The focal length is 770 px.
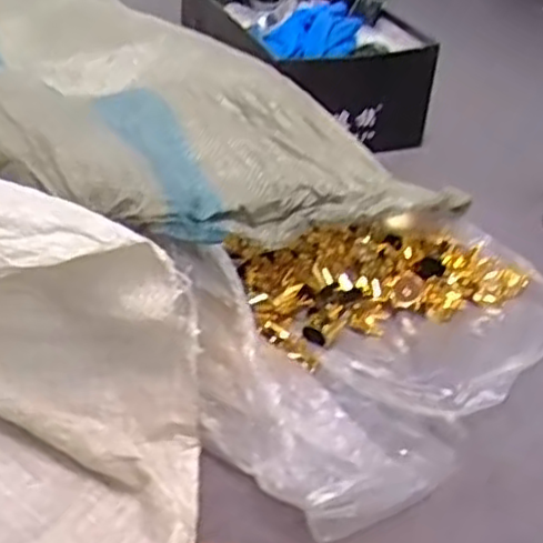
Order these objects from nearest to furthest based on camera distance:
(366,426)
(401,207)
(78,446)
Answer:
(78,446), (366,426), (401,207)

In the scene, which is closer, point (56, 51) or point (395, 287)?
point (395, 287)

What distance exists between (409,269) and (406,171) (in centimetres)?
27.4

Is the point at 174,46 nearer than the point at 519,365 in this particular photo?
No

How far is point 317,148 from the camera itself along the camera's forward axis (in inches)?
26.32

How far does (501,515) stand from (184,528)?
19.5 centimetres

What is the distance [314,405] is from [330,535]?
80 mm

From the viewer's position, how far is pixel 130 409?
479 mm

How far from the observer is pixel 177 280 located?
1.435ft

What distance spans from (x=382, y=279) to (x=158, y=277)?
0.249 meters

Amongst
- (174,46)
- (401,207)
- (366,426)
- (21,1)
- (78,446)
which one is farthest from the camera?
(21,1)

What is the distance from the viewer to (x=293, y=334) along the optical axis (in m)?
0.586

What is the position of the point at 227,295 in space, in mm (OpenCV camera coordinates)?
(-28, 15, 477)

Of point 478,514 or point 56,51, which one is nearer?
point 478,514

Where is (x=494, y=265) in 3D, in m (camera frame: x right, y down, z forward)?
(0.178, -0.004, 0.627)

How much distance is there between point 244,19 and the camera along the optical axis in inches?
36.13

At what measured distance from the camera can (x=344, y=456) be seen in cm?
44.5

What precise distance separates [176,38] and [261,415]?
49.2 centimetres

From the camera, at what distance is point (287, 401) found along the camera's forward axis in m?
0.474

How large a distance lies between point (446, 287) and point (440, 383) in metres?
0.100

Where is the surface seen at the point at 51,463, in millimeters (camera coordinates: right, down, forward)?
(-137, 120, 466)

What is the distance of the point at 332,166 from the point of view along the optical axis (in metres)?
0.649

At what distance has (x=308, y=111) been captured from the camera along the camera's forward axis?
2.341ft
